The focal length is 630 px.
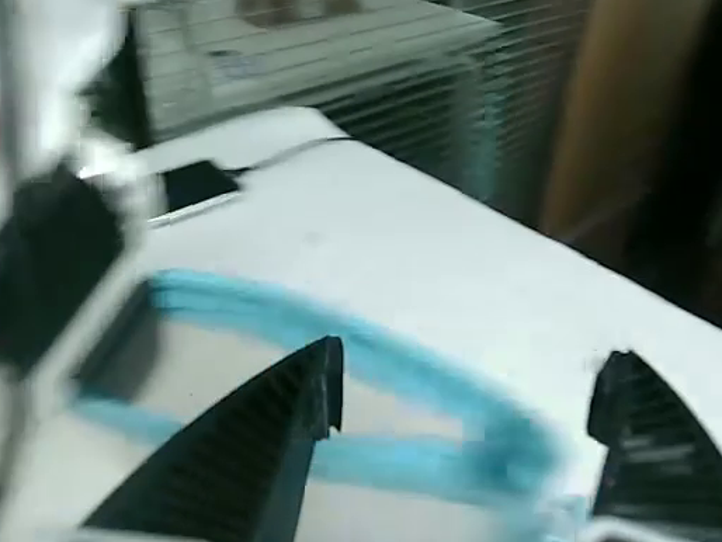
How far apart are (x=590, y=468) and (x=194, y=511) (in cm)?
29.7

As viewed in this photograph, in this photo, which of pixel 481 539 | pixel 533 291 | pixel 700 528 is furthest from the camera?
pixel 533 291

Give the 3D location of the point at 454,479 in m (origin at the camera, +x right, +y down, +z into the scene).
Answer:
(0.049, 0.108, 0.329)

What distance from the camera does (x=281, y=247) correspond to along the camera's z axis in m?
0.47

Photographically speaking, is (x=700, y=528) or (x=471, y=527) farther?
(x=471, y=527)

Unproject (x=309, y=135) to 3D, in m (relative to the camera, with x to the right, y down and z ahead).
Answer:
(-0.049, -0.131, 0.611)

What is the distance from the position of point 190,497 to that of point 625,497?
59 millimetres

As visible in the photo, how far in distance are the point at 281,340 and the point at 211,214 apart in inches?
5.98

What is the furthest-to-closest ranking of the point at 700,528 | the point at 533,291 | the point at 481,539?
the point at 533,291 → the point at 481,539 → the point at 700,528

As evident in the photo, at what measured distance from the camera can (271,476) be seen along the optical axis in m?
0.09

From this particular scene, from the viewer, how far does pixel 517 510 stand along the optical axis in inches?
12.48

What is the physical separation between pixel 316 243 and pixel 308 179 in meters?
0.09

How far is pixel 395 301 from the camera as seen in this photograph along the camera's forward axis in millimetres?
432

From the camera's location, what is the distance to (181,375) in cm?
38.0

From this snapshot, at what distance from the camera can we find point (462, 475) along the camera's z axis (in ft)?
1.09

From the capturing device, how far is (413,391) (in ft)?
1.22

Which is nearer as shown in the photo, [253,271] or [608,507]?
[608,507]

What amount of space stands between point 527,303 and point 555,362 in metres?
0.05

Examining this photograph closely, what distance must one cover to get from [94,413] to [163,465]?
0.967 feet

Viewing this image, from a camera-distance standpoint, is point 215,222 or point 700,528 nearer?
point 700,528

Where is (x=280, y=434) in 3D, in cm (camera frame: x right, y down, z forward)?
(-1.3, 2.6, 10.3)

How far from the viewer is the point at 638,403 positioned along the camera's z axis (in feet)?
0.34

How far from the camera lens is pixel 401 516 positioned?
31.5cm
